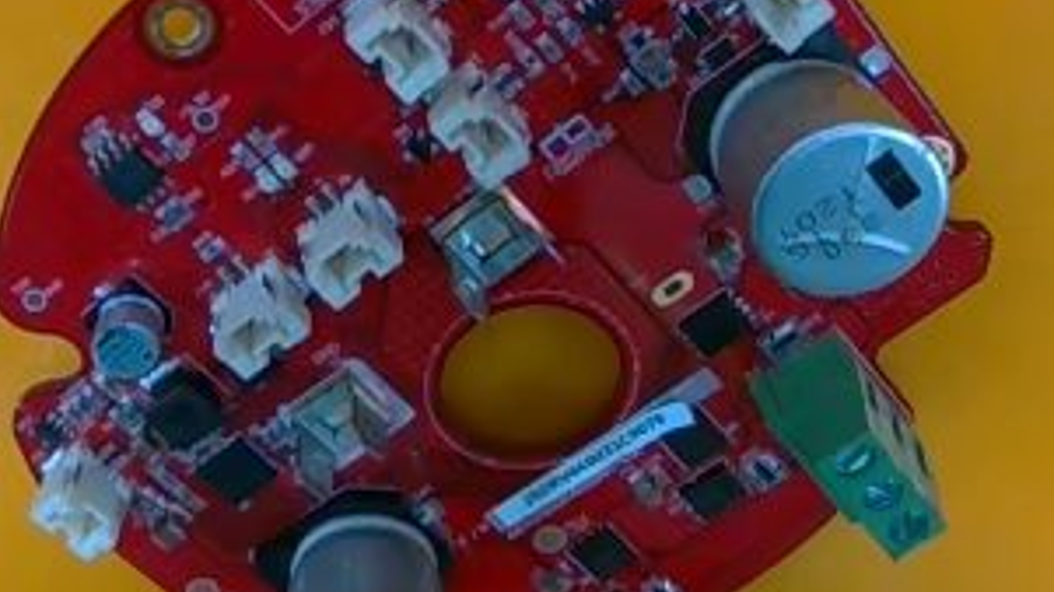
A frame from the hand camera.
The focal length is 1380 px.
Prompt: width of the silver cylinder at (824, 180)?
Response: 20 mm

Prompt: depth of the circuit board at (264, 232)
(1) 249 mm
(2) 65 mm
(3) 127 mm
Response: (3) 127 mm

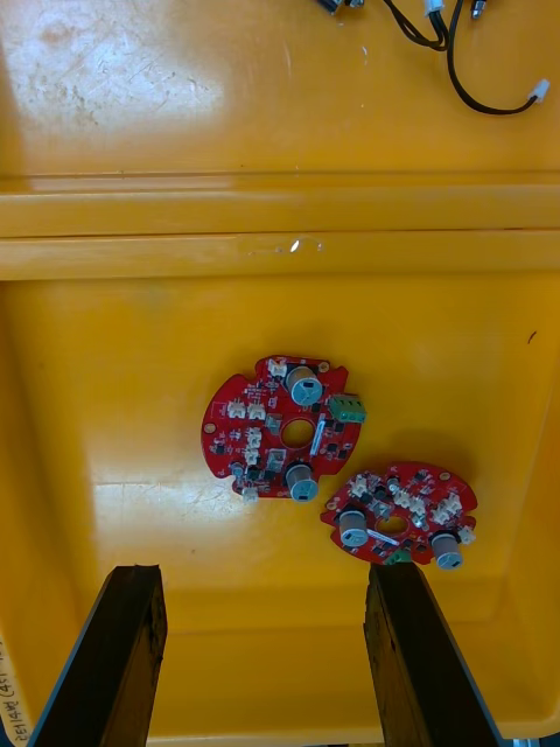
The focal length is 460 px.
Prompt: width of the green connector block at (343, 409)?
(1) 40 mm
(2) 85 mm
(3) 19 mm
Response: (3) 19 mm

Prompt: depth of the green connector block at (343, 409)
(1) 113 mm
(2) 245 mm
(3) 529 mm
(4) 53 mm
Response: (2) 245 mm

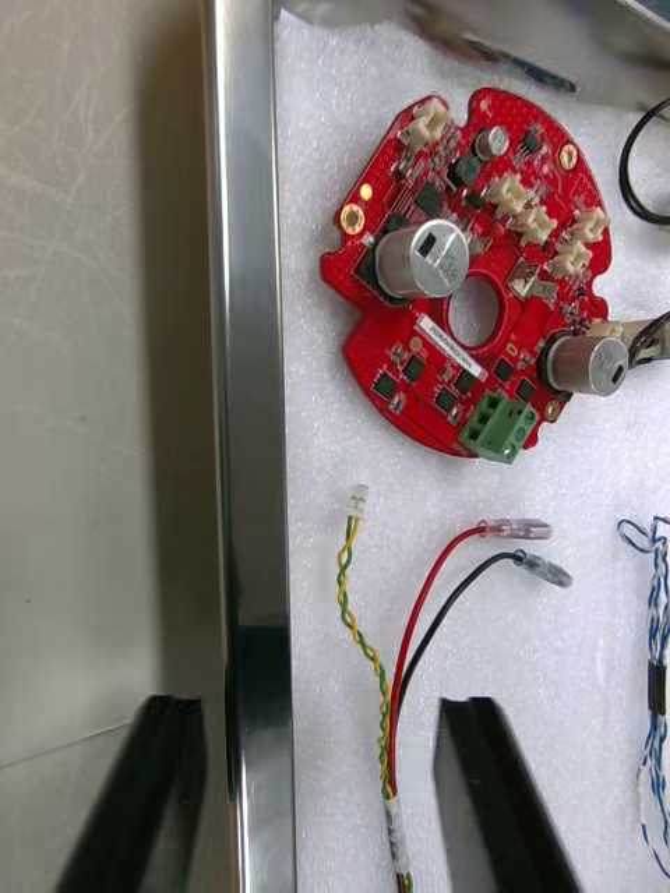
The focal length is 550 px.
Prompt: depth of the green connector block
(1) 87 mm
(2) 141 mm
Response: (2) 141 mm

